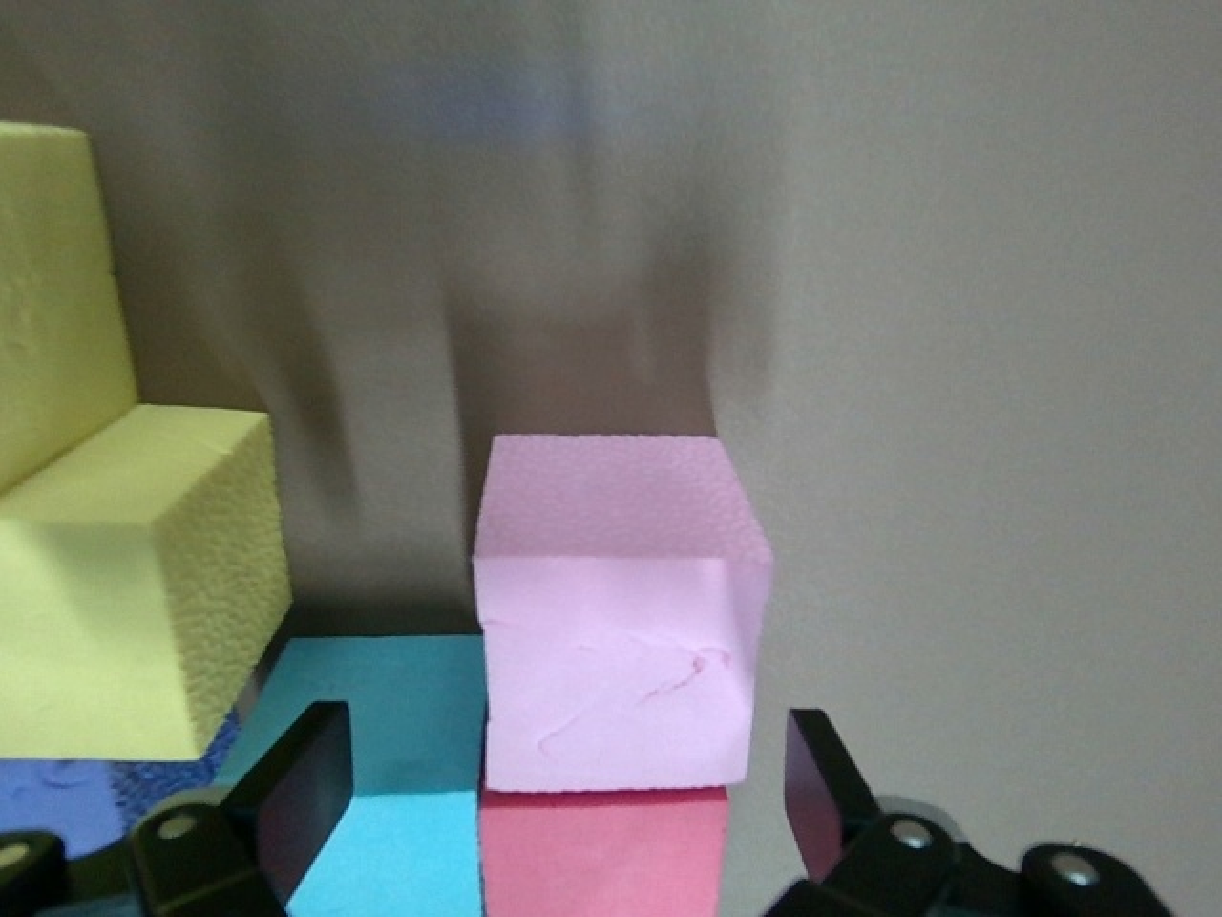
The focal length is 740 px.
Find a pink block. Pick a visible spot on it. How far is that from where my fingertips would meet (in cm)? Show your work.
Where the fingertips would meet: pixel (570, 746), depth ~ 16.4 cm
Pink block: pixel (625, 554), depth ~ 14.3 cm
Ahead = object depth - fingertip depth = 14.3 - 16.4 = -2.1 cm
Right of the fingertips ~ 1.2 cm
Down from the fingertips ~ -4.5 cm
Distance = sqrt(ahead**2 + right**2 + down**2) = sqrt((-2.1)**2 + 1.2**2 + (-4.5)**2) = 5.1 cm
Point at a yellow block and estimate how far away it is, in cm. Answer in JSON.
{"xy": [142, 553], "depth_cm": 13.6}
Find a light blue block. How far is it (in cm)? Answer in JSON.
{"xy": [401, 854], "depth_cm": 17.5}
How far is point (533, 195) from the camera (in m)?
0.169
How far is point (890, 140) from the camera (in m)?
0.169
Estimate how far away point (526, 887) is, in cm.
17.8
